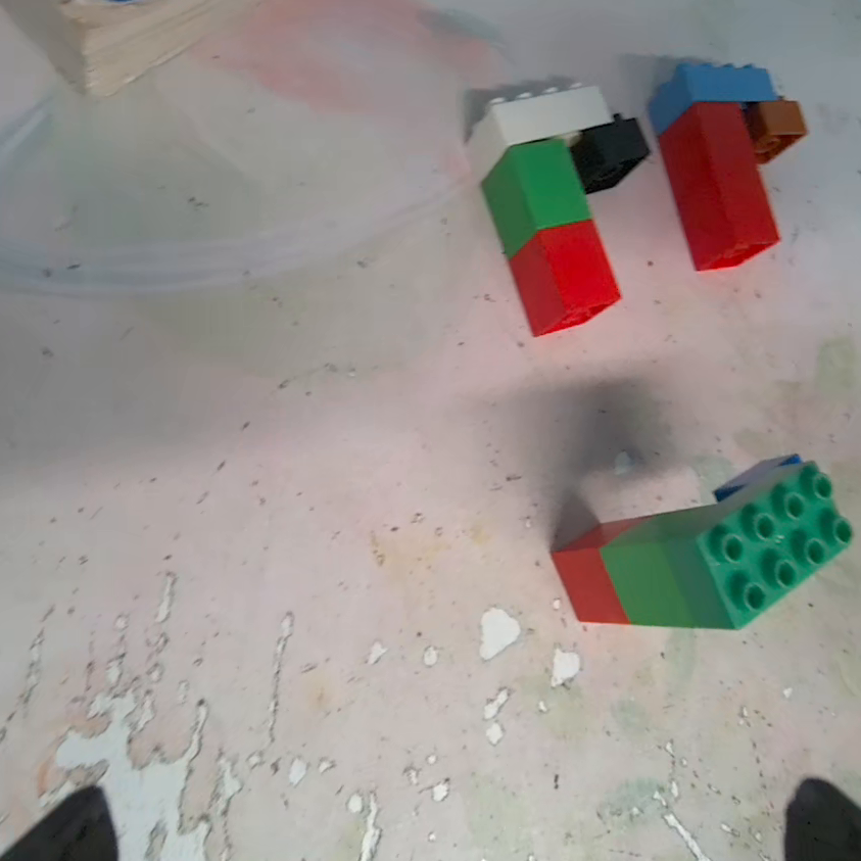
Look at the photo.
Prompt: Tell me the width of the long green brick @ (536, 195) in the real world. Use millimetres.
Response: ~44 mm

Prompt: For my lab report, what is the width of the red square @ (564, 276), in millimetres?
Response: ~43 mm

Prompt: I want to know how far the red square @ (564, 276) is from the camera. Use millimetres.
Response: ~308 mm

